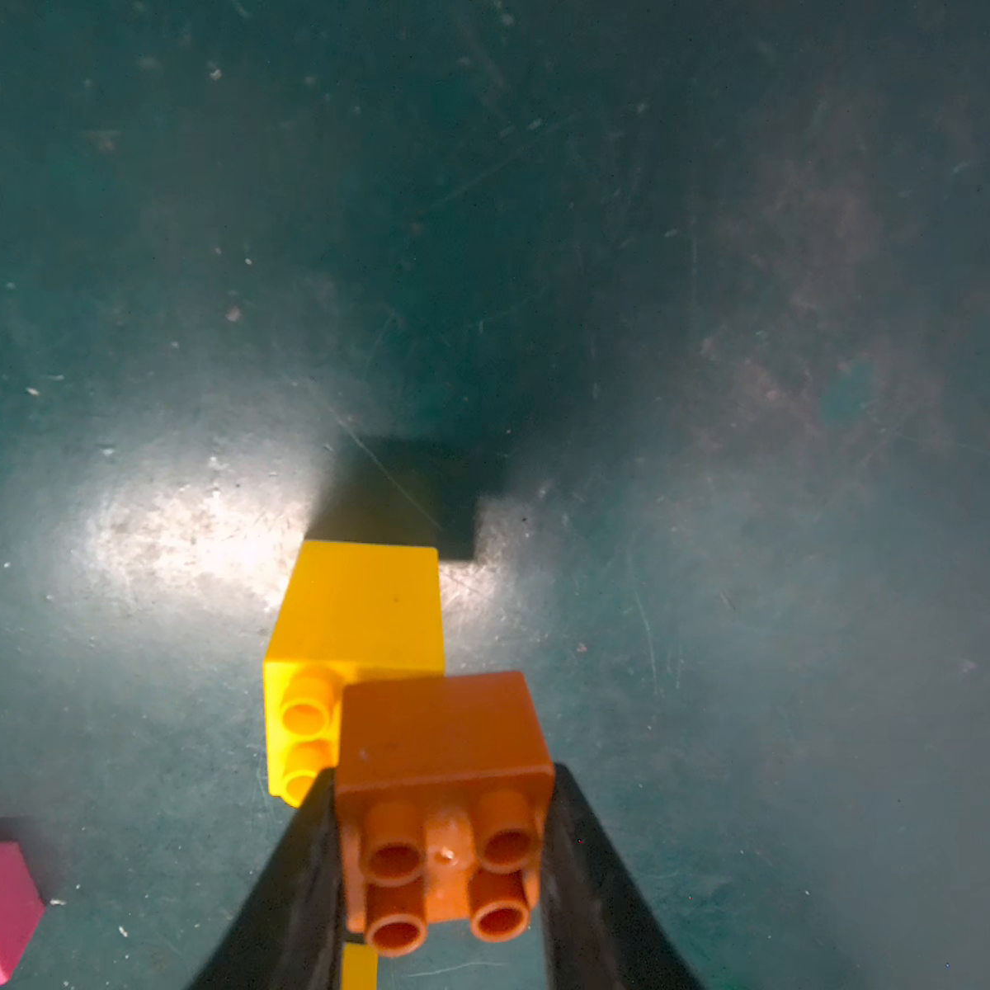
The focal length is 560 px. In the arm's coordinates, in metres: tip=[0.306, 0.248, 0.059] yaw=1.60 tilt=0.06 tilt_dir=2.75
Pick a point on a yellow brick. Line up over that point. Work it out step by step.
Yellow brick: pixel (358, 627)
Spot straight below the gripper: (427, 804)
Gap right in the picture: about -0.013 m
Gap up in the picture: about 0.020 m
Picture right, in the arm's axes = (cos(yaw), sin(yaw)) = (cos(1.60), sin(1.60)) = (-0.029, 1.000)
Picture up, in the arm's axes = (-sin(yaw), cos(yaw)) = (-1.000, -0.029)
Move = gap right * picture right + gap up * picture up = -0.013 * (-0.029, 1.000) + 0.020 * (-1.000, -0.029) = (-0.020, -0.014) m
Target = tip + move = (0.306, 0.248) + (-0.020, -0.014) = (0.286, 0.234) m
Length of the move = sqrt((-0.020)^2 + (-0.014)^2) = 0.024 m
Already lined up (within 0.02 m)? 0.024 >= 0.02, so no
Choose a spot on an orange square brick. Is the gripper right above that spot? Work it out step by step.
Orange square brick: pixel (445, 765)
Spot straight below the gripper: (427, 804)
Gap right in the picture: about 0.002 m
Gap up in the picture: about 0.024 m
Picture right, in the arm's axes = (cos(yaw), sin(yaw)) = (cos(1.60), sin(1.60)) = (-0.029, 1.000)
Picture up, in the arm's axes = (-sin(yaw), cos(yaw)) = (-1.000, -0.029)
Move = gap right * picture right + gap up * picture up = 0.002 * (-0.029, 1.000) + 0.024 * (-1.000, -0.029) = (-0.024, 0.001) m
Target = tip + move = (0.306, 0.248) + (-0.024, 0.001) = (0.282, 0.249) m
Length of the move = sqrt((-0.024)^2 + 0.001^2) = 0.024 m
Lined up (within 0.02 m)? 0.024 >= 0.02, so no
